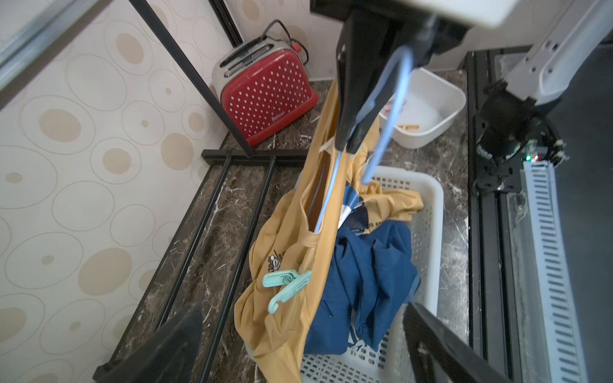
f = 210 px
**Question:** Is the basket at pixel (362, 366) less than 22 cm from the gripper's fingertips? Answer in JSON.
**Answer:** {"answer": false}

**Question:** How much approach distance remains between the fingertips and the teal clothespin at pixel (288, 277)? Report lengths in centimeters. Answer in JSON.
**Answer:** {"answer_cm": 9.9}

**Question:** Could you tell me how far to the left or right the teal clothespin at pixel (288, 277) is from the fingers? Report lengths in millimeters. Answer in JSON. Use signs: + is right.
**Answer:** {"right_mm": -16}

